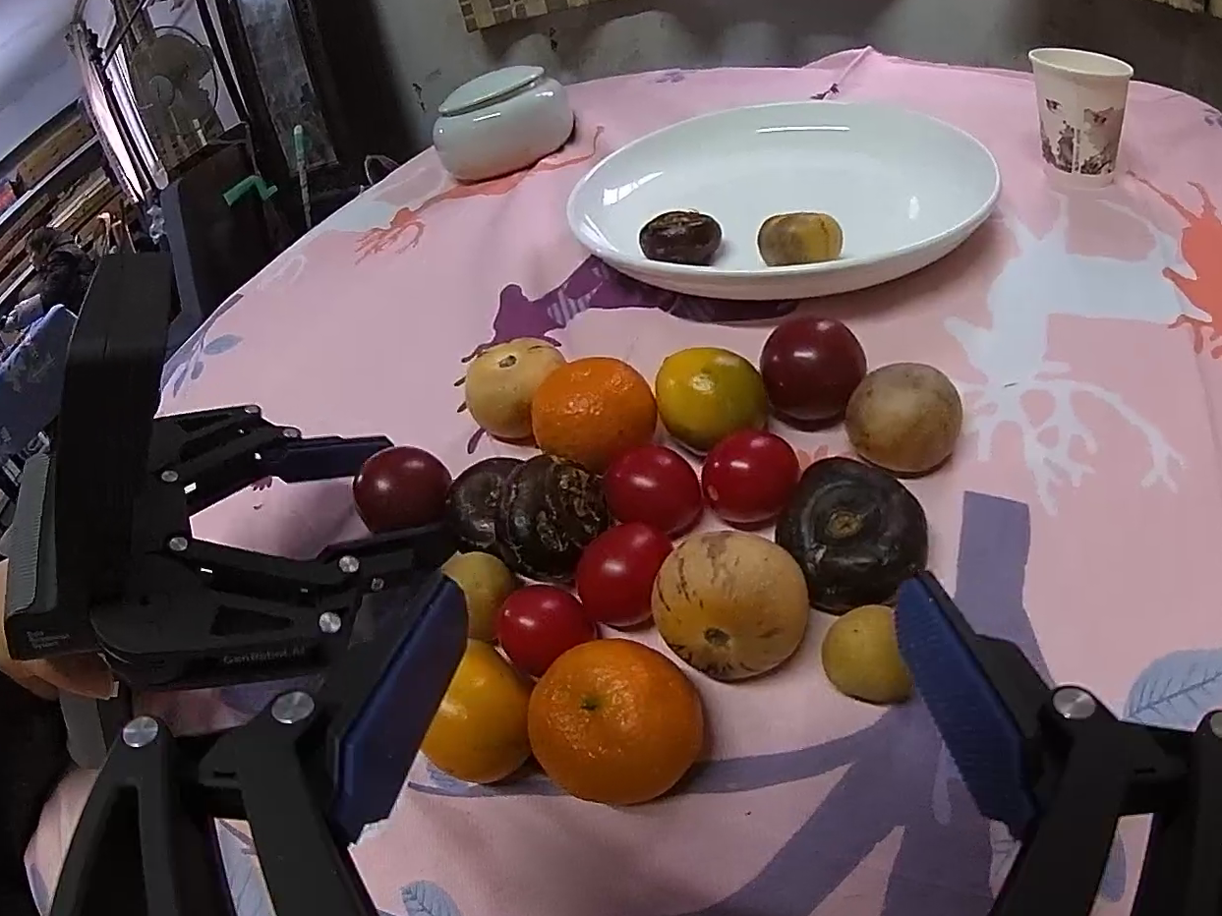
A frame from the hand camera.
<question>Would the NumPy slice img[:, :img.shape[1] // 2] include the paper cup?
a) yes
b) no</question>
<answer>b)</answer>
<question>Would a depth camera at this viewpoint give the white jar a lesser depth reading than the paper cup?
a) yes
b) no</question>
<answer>b)</answer>
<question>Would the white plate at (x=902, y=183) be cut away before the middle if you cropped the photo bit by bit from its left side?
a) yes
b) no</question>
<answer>b)</answer>
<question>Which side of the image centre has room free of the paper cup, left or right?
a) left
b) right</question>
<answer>a)</answer>
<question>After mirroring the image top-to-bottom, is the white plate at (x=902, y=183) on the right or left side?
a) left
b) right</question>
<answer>b)</answer>
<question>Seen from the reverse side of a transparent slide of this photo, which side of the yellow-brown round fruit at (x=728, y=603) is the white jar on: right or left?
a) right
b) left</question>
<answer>a)</answer>
